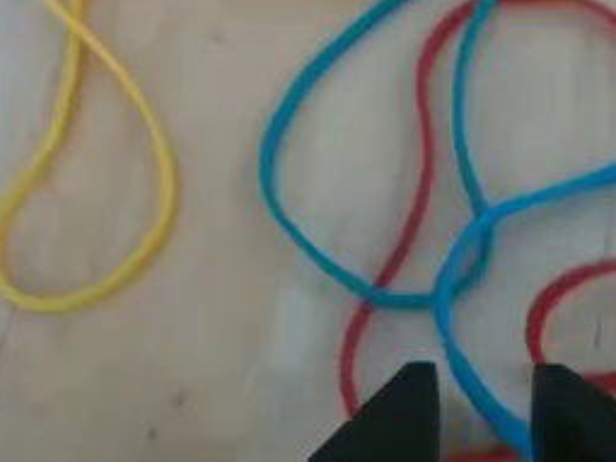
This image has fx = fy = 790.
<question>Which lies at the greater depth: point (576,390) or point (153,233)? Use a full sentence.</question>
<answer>Out of point (576,390) and point (153,233), the one further from the camera is point (153,233).</answer>
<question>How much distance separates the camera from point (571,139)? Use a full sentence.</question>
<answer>From the viewpoint of this photo, point (571,139) is 12.9 cm away.</answer>
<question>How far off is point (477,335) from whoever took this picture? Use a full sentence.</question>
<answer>The distance from the camera to point (477,335) is 12.1 cm.</answer>
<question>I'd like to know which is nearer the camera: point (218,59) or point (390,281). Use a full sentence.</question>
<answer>Of point (390,281) and point (218,59), the one nearer the lens is point (390,281).</answer>
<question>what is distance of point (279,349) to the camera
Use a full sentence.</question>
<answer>Point (279,349) appears at a camera distance of 12.7 cm.</answer>
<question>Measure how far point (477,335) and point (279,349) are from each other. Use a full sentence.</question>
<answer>Between point (477,335) and point (279,349), the distance is 3.2 cm.</answer>
